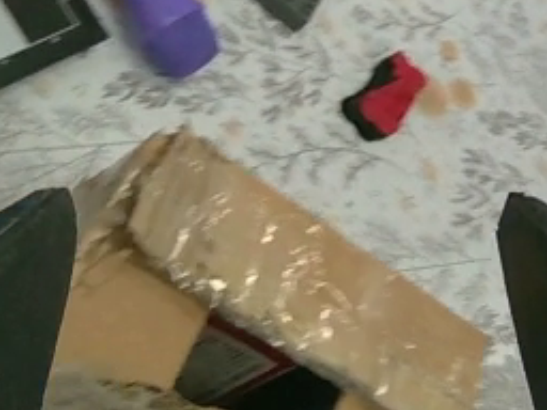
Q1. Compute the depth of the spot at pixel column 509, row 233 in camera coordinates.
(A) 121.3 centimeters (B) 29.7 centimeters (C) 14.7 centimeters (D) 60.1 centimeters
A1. C

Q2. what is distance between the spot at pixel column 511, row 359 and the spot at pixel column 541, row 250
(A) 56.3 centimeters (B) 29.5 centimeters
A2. A

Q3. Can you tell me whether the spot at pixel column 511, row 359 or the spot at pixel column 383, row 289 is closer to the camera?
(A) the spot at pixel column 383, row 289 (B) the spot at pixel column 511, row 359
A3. A

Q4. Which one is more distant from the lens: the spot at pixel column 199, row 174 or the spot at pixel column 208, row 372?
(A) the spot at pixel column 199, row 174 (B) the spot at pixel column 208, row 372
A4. B

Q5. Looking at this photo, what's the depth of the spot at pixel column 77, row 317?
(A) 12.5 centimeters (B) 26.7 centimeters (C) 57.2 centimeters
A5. B

